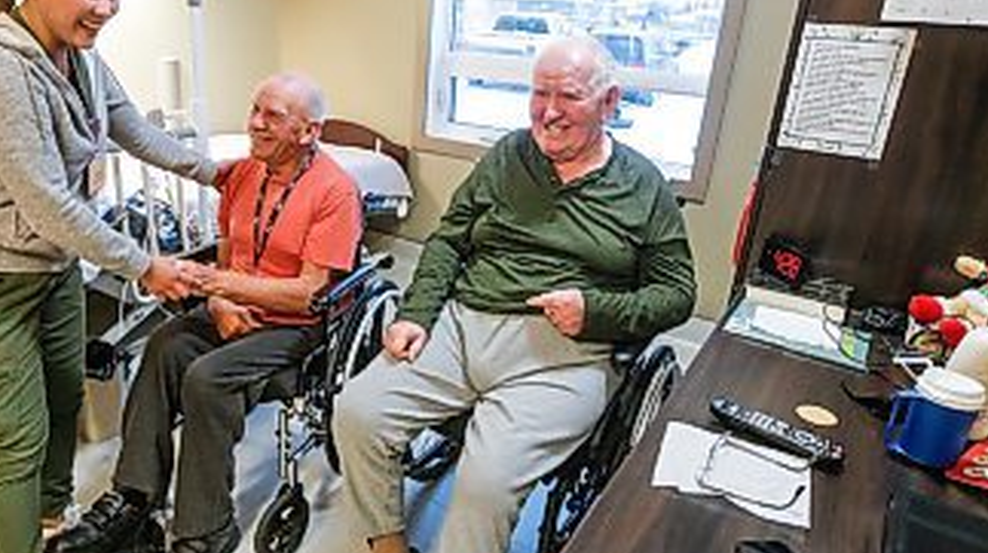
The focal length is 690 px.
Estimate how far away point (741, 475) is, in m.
0.99
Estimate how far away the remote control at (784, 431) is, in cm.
106.5
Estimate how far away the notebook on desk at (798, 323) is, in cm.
148.6
